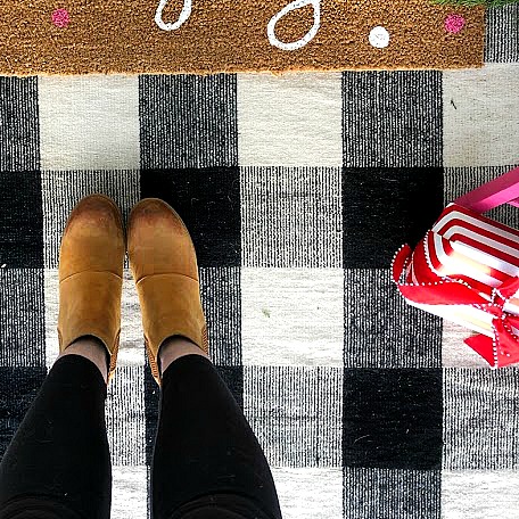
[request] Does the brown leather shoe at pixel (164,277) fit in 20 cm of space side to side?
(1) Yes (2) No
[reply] (1)
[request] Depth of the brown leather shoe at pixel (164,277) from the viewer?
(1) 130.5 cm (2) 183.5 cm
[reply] (1)
